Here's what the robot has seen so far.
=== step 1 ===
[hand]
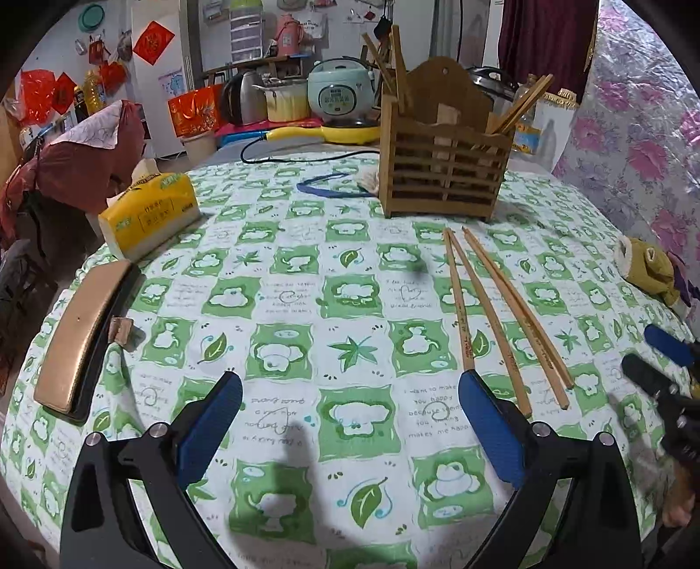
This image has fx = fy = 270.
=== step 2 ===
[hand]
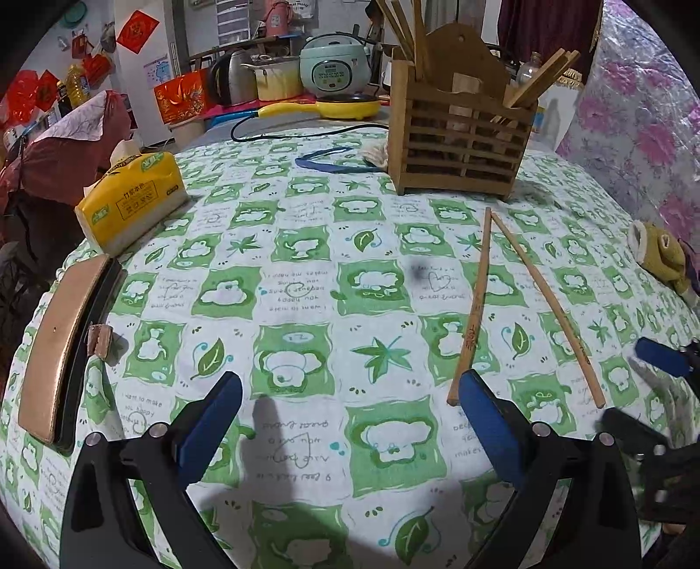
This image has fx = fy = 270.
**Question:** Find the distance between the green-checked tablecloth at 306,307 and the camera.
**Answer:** Looks like 16.1 cm.

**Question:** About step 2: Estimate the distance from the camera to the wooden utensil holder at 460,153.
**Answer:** Estimated at 22.5 cm.

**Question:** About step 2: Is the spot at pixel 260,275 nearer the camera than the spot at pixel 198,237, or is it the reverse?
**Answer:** the spot at pixel 260,275

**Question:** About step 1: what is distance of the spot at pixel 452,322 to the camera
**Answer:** Somewhere near 19.2 cm.

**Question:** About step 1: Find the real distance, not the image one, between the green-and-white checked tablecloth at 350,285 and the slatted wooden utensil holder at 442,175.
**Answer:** It comes to 16.7 cm.

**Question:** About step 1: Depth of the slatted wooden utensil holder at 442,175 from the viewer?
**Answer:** The depth is 26.4 cm.

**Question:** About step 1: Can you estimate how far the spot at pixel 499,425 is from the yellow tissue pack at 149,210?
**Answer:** Close to 34.2 cm.

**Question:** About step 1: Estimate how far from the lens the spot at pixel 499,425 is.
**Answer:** The spot at pixel 499,425 sits about 7.4 cm away.

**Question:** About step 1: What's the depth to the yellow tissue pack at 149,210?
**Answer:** The camera is 22.4 cm from the yellow tissue pack at 149,210.

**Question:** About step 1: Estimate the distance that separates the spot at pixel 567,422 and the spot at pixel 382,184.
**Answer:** Just about 30.2 cm.

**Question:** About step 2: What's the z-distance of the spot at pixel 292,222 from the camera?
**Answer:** Around 21.6 cm.

